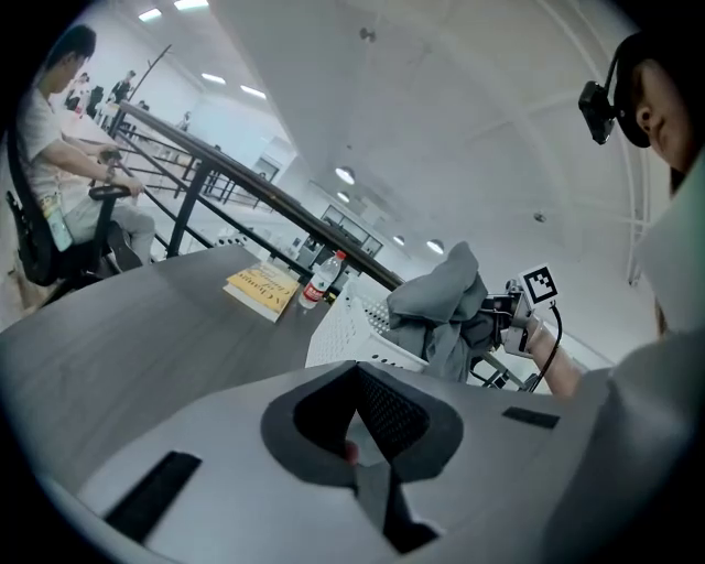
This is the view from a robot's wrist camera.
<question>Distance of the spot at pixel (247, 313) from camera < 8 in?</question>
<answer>no</answer>
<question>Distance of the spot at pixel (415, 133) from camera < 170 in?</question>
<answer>yes</answer>
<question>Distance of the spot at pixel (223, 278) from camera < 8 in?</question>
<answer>no</answer>
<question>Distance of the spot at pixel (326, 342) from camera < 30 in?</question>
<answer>yes</answer>
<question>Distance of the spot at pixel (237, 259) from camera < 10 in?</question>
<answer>no</answer>
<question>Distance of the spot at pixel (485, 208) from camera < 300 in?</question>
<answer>yes</answer>
